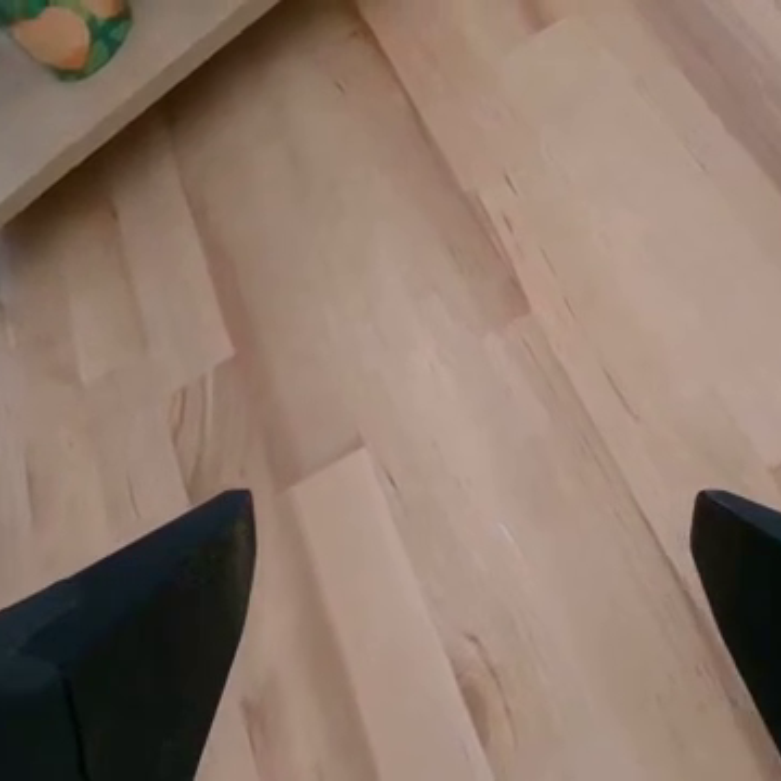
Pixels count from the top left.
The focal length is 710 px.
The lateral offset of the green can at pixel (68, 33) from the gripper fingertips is 8.1 in left.
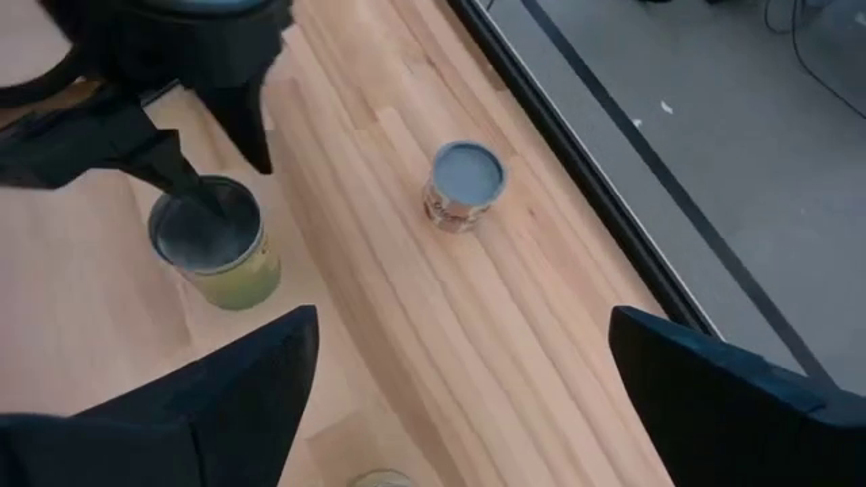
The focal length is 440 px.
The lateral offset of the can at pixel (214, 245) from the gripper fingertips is 5.7 in left.
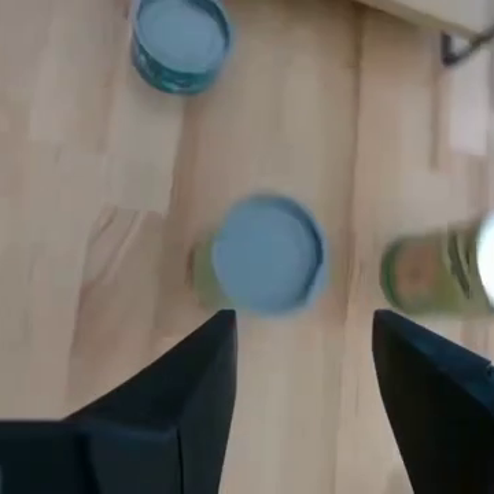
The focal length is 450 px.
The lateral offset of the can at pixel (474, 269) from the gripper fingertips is 4.3 in right.
